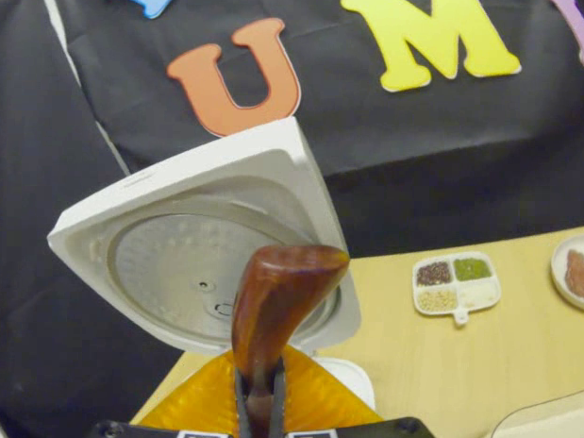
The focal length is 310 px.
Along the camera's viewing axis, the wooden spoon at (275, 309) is 9.3 centimetres out.
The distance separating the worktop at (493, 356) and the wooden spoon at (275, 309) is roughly 43.5 centimetres.
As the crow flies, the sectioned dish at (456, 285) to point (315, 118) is 48.4 centimetres.
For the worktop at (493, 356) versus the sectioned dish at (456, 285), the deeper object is the sectioned dish.
